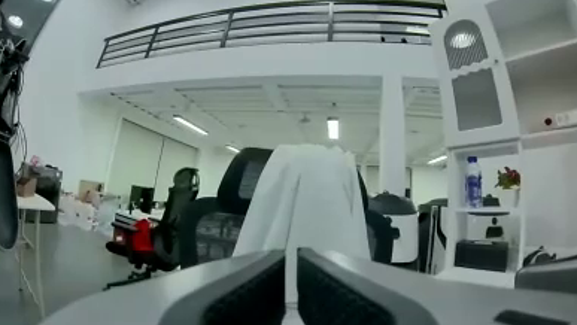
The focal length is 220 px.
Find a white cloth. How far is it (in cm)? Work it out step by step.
Pixel: (306, 203)
Edges: (251, 204), (369, 247)
Apparent span = √((369 − 251)² + (247 − 204)²) = 126 px
Actual span ≈ 27.3 cm
Depth = focal length × actual span / apparent span = 220 × 27.3 / 126 = 47.7 cm
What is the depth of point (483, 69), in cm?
77.2
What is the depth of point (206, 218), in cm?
50.4
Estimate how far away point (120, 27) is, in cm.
378.5
